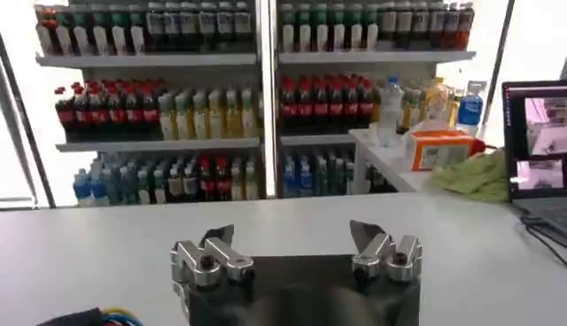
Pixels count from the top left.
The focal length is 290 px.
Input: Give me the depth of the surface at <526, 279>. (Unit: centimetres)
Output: 40.0cm.
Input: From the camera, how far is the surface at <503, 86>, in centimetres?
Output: 59.3cm.
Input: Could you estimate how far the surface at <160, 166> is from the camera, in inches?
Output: 55.9in.
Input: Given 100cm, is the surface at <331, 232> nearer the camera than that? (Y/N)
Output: Y.
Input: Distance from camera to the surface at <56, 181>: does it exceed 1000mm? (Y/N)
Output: Y.
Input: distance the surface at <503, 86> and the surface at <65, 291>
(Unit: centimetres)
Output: 83.3cm.
